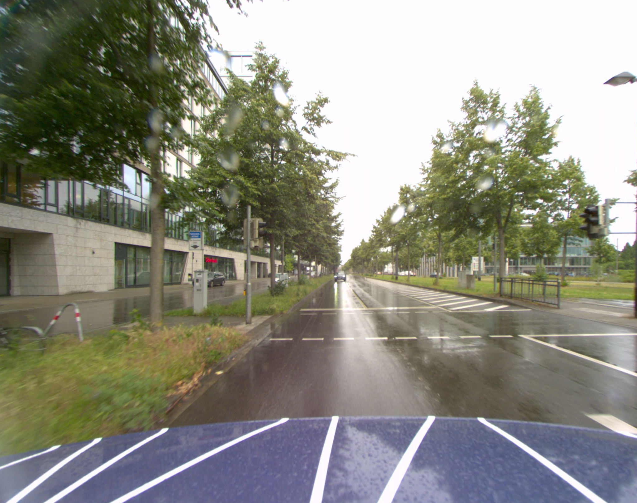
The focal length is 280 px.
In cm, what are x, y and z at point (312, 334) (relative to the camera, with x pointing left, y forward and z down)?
(12, 735, 219)

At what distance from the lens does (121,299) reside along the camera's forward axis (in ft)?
55.4

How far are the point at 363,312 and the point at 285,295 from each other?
6392mm

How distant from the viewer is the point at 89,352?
15.8 ft

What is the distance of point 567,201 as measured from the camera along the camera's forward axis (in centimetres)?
2352

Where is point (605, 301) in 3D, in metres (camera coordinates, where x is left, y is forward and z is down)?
(-10.46, 9.54, 1.83)

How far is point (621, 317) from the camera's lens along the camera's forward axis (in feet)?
22.8

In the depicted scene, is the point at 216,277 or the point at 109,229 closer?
the point at 109,229

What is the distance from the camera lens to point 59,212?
60.9 feet

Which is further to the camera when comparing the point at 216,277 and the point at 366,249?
the point at 366,249

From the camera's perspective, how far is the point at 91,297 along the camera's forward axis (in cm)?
1747

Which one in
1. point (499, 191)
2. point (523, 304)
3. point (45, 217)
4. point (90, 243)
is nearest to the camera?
point (523, 304)

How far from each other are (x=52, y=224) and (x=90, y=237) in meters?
2.54

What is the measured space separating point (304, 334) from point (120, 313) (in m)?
8.97

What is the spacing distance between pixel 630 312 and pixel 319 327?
347 inches

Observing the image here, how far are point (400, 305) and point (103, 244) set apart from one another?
2078 centimetres

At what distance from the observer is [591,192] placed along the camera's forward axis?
21.7 metres

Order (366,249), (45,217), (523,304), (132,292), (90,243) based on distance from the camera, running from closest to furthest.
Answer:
(523,304), (45,217), (90,243), (132,292), (366,249)

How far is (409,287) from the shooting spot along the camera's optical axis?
778 inches

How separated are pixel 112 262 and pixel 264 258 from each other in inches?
1640

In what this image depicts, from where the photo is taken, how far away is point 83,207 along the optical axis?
1983cm

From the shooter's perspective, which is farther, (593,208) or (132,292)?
(132,292)

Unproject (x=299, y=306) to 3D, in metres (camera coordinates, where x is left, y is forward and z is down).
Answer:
(0.85, 13.49, 2.65)
